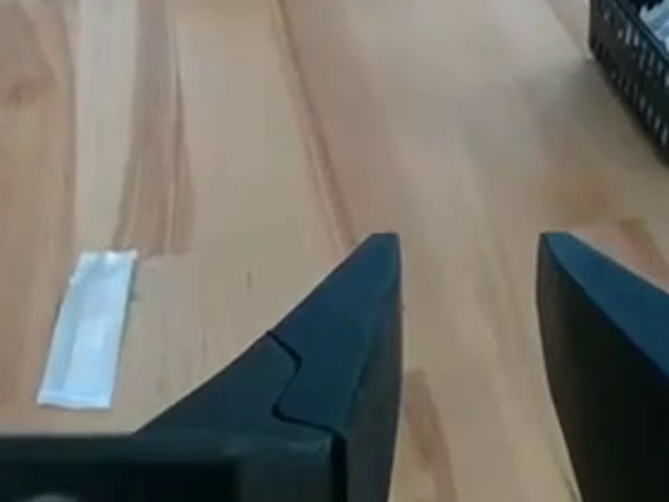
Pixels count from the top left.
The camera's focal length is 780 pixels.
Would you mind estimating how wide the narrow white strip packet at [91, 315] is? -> 2.3 cm
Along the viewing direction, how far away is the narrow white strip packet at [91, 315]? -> 26.0 cm
